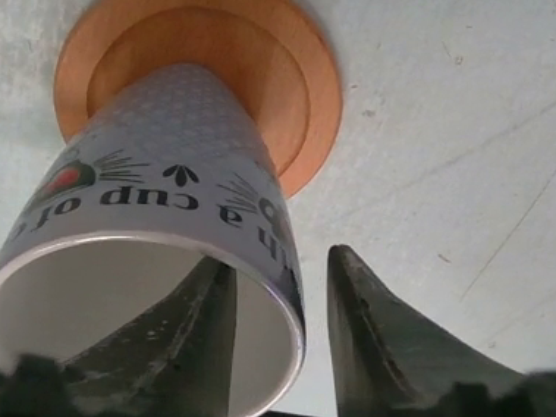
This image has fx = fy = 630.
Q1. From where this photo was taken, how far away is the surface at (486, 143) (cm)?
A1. about 22.0 centimeters

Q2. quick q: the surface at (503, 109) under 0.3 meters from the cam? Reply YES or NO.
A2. YES

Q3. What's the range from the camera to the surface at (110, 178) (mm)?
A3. about 127 millimeters

